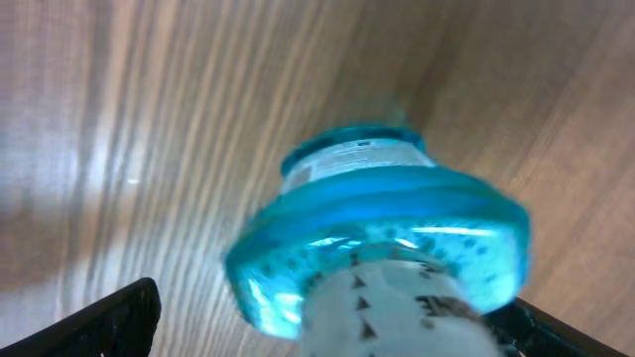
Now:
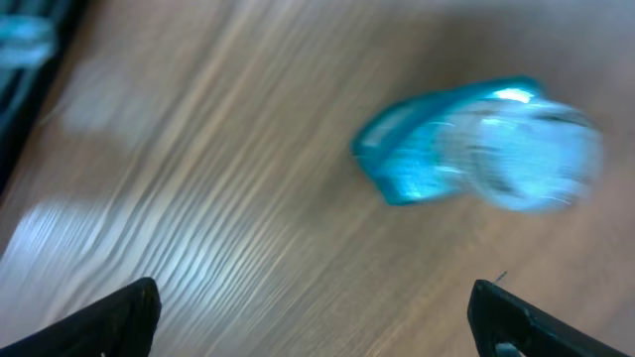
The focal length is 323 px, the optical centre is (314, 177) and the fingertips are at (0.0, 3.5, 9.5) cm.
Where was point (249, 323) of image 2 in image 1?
out of view
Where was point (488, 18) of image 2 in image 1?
out of view
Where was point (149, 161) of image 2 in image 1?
[82, 227]
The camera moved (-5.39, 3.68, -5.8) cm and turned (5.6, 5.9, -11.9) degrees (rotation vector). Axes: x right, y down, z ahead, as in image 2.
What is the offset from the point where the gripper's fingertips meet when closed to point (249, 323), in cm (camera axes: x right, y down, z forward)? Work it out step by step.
Match in image 1: out of view, so can't triangulate
Depth ≈ 29.6 cm
Right of the camera = (x - centre x) · depth / focal length = (249 - 314) · 29.6 / 323 = -6.0 cm
Down from the camera = (y - centre y) · depth / focal length = (323 - 177) · 29.6 / 323 = 13.4 cm
Offset = (right, down, depth) - fingertips = (-6.0, 13.4, 29.6) - (0.0, 3.5, 9.5) = (-6.0, 9.9, 20.1) cm
Would the fingertips close on that exact spot? no
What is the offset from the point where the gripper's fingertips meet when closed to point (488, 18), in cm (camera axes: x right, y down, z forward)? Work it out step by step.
Match in image 1: out of view, so can't triangulate
Depth ≈ 23.7 cm
Right of the camera ≈ 13.0 cm
Down from the camera ≈ -11.9 cm
Offset = (right, down, depth) - fingertips = (13.0, -11.9, 23.7) - (0.0, 3.5, 9.5) = (13.0, -15.4, 14.2) cm
Would the fingertips close on that exact spot? no
